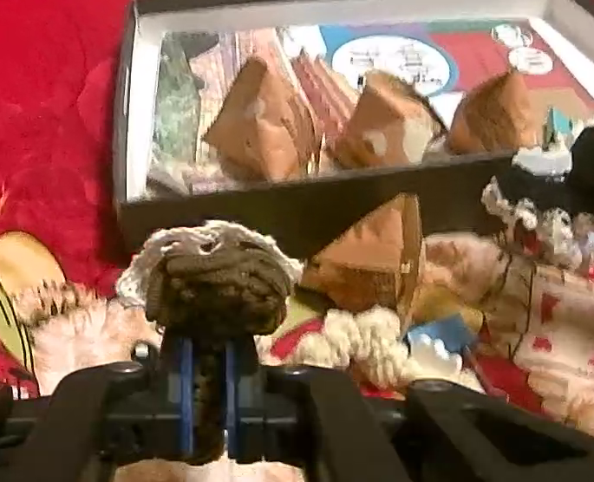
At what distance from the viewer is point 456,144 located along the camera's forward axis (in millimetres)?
315

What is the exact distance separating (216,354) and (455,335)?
139 millimetres

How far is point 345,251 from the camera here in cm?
23.9

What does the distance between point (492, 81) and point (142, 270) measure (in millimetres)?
216

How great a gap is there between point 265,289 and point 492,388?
13.0 centimetres

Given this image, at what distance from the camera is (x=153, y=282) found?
5.34 inches

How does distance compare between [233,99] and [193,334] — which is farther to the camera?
[233,99]

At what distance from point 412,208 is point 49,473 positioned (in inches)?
7.06

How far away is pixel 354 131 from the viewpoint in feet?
0.975

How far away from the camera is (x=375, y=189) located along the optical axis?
0.850 ft

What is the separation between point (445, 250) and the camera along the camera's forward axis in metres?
0.278

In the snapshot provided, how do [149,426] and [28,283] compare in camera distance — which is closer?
[149,426]

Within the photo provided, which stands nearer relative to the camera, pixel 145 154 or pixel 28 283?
pixel 28 283

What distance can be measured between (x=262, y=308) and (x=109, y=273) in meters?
0.145

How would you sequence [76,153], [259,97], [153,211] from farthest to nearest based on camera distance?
[76,153], [259,97], [153,211]

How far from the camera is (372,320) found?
228 millimetres

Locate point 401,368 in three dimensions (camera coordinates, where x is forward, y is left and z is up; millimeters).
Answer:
(218, -36, -44)

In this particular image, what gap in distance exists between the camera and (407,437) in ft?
0.312

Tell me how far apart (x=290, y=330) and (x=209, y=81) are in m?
0.191

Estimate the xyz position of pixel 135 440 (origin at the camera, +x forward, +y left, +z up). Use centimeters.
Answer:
(10.2, 2.6, -3.4)

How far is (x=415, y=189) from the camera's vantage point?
26.4 cm

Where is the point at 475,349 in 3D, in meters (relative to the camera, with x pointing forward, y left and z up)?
(0.243, -0.070, -0.043)

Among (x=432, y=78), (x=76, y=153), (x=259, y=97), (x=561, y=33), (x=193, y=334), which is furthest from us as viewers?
(x=561, y=33)
